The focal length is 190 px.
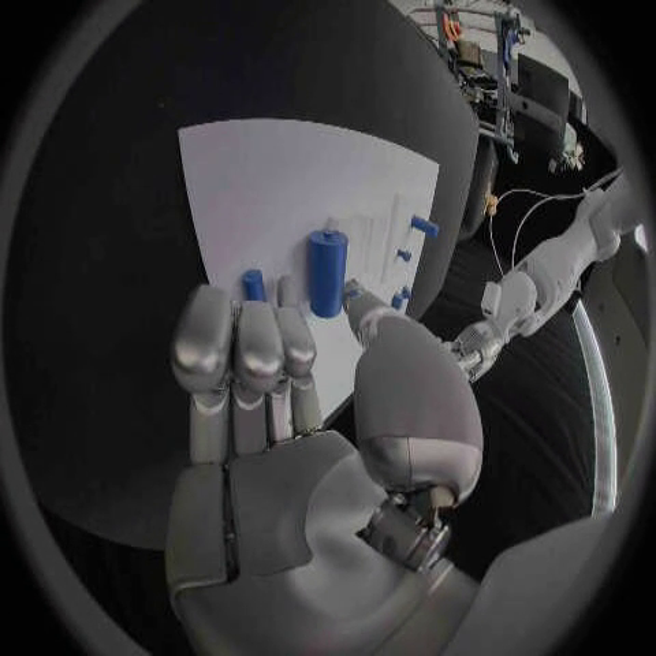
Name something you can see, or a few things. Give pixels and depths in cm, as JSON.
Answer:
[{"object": "blue cylinder", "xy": [328, 271], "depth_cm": 13.8}]

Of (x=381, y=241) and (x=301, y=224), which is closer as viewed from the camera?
(x=301, y=224)

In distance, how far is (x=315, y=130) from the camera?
4.00 inches

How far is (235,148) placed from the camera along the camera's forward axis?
79 mm

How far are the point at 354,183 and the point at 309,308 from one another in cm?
10.5

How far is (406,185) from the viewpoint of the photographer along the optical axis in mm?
195

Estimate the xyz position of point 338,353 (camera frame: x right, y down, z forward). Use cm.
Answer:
(2.3, 3.1, 26.2)

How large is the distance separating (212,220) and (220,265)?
2.5 cm

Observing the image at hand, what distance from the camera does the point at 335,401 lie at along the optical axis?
0.34 metres

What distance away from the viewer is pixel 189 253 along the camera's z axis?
3.57 inches

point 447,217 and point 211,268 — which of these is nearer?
point 211,268

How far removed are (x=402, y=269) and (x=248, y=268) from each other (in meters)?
0.26

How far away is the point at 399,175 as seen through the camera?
0.586ft

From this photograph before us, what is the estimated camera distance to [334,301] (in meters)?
0.15

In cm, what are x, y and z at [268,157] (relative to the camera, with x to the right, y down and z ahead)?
(-3.4, -8.5, 9.4)

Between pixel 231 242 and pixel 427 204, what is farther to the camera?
pixel 427 204

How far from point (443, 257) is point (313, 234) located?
21.67 inches

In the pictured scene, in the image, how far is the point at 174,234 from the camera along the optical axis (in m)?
0.08
